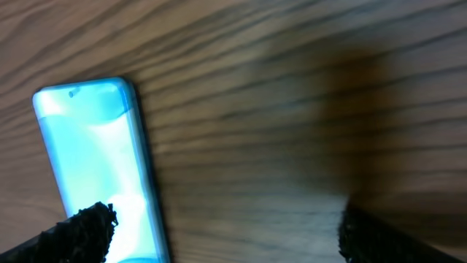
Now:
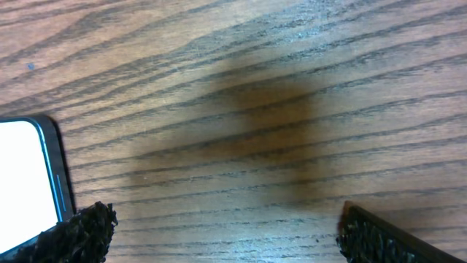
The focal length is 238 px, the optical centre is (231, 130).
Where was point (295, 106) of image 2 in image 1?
[406, 56]
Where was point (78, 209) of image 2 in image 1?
[157, 168]
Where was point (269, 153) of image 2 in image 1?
[366, 114]
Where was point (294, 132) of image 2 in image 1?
[402, 89]
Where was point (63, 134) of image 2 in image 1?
[143, 97]
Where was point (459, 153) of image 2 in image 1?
out of view
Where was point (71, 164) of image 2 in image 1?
[150, 125]
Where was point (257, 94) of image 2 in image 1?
[356, 44]
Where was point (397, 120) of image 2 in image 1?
out of view
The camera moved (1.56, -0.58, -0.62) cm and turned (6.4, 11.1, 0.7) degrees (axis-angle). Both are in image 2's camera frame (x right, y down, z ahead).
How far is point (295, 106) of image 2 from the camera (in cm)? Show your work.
Same point in image 1: (406, 56)
Lens distortion: small
Corrected for the turn = (406, 56) rotated by (-6.4, -11.1, -0.7) degrees = (339, 89)
Parallax in x = 339 - 295 = 44 px
Pixels from centre = 339 - 231 = 108 px
Depth = (focal length × move right - pixels from centre × move ahead) / parallax = (238 × 1.56 - 108 × (-0.62)) / 44 = (371.28 - (-66.96)) / 44 = 438.24 / 44 = 10.0 cm
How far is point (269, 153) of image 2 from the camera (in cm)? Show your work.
Same point in image 1: (366, 114)
Lens distortion: small
Corrected for the turn = (366, 114) rotated by (-6.4, -11.1, -0.7) degrees = (310, 140)
Parallax in x = 310 - 269 = 41 px
Pixels from centre = 310 - 231 = 79 px
Depth = (focal length × move right - pixels from centre × move ahead) / parallax = (238 × 1.56 - 79 × (-0.62)) / 41 = (371.28 - (-48.98)) / 41 = 420.26 / 41 = 10.3 cm
